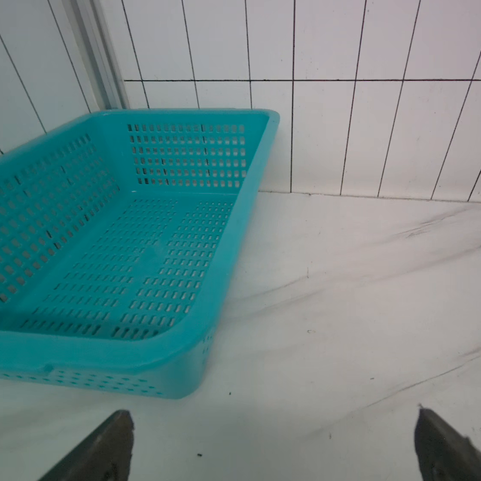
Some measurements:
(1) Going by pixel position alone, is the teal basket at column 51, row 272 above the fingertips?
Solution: Yes.
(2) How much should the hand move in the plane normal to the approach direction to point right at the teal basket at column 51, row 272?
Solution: Left by 8.7 inches / down by 2.5 inches.
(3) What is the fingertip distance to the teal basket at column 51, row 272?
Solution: Approximately 12.1 inches.
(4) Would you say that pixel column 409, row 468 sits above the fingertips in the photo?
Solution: No.
